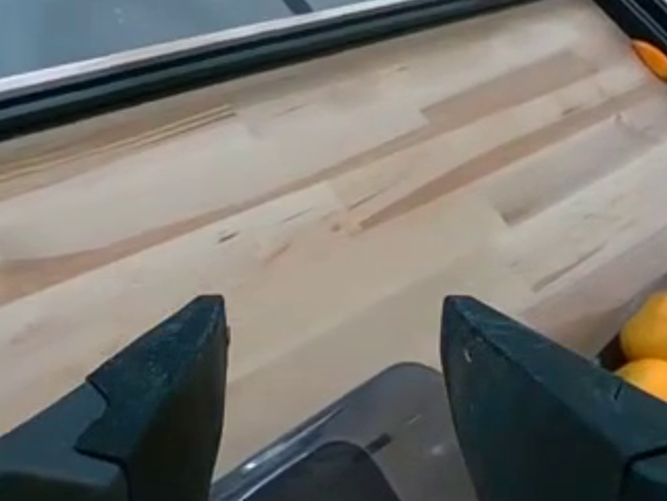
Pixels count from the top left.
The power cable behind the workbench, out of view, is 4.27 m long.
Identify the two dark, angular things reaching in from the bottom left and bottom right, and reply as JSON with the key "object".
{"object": "gripper fingers"}
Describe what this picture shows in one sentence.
A dark two-fingered gripper is held over a light wooden surface, with a grey see-through plastic object below it and yellow-orange fruit at the right edge.
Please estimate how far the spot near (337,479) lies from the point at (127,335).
The distance is about 13.0 cm.
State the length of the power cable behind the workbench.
4.27 m
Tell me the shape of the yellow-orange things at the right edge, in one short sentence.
They are round.
